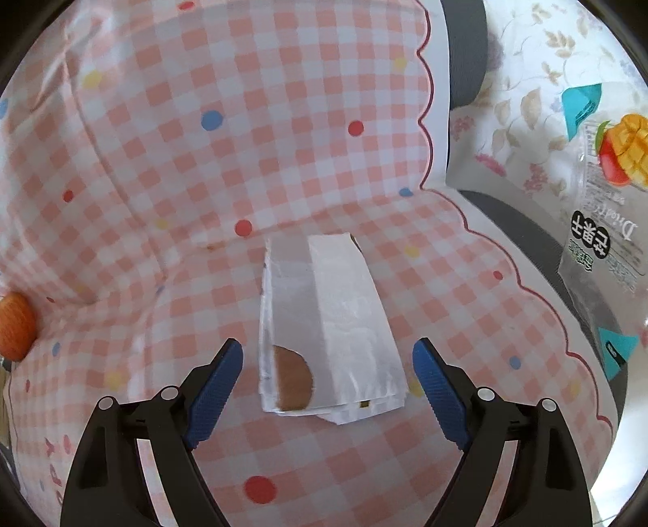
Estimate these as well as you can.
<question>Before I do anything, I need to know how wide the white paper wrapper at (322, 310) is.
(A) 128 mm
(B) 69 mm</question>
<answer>B</answer>
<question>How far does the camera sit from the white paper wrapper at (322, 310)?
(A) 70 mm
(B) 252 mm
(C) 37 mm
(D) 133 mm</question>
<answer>D</answer>
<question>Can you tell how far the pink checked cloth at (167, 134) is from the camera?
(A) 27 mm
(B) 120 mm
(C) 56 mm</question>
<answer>B</answer>
